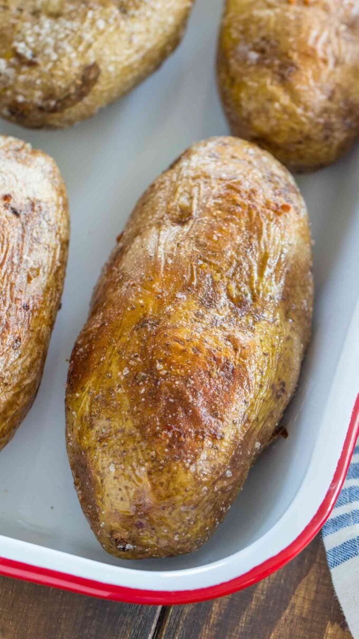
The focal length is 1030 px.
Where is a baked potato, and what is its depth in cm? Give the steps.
Location: (188, 348)
Edges: (127, 556), (248, 144)
Apparent span = √((248 − 127)² + (556 − 144)²) = 429 px
Actual span ≈ 12.0 cm
Distance from the camera = focal length × actual span / apparent span = 1030 × 12.0 / 429 = 28.8 cm
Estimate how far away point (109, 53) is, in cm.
32.9
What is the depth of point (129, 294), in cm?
29.4
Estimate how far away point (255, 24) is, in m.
0.335
